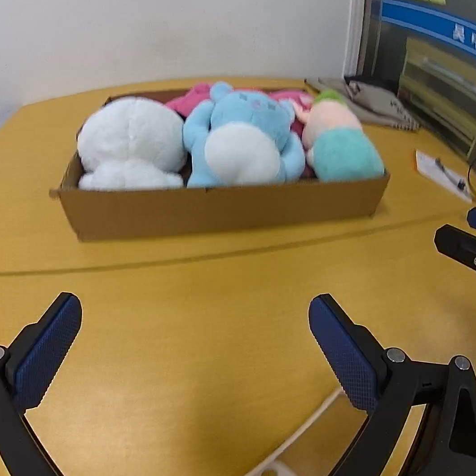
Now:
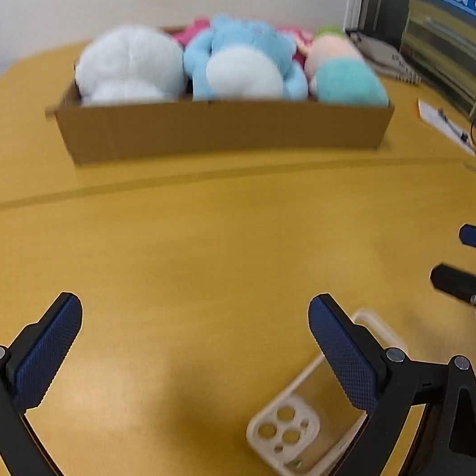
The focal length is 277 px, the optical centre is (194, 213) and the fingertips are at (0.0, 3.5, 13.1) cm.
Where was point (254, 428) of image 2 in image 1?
out of view
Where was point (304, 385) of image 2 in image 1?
[288, 450]
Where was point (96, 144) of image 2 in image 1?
[98, 224]
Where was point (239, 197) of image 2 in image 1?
[237, 277]
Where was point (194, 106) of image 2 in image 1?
[192, 193]
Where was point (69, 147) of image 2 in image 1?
[73, 225]
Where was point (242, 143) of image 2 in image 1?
[239, 222]
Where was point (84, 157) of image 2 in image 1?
[87, 235]
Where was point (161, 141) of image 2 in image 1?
[160, 223]
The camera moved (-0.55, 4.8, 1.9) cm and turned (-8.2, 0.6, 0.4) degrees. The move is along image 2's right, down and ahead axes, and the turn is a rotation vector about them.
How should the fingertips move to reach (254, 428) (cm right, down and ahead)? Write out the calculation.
Same point in image 1: out of view, so can't triangulate
Depth by eye ≈ 15.3 cm
Right of the camera ≈ 4.4 cm
Down from the camera ≈ 15.7 cm
From the fingertips = (right, down, depth) − fingertips = (4.4, 15.7, 15.3) − (0.0, 3.5, 13.1) = (4.4, 12.2, 2.2) cm
If I closed now, would that point be between the fingertips? no
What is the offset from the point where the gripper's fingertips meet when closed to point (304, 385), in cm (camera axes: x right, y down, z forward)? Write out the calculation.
Same point in image 1: (288, 450)
Lens distortion: too large to triangulate
Depth by eye ≈ 17.1 cm
Right of the camera ≈ 8.5 cm
Down from the camera ≈ 13.3 cm
From the fingertips = (right, down, depth) − fingertips = (8.5, 13.3, 17.1) − (0.0, 3.5, 13.1) = (8.5, 9.8, 4.0) cm
If I closed now, would that point be between the fingertips? no
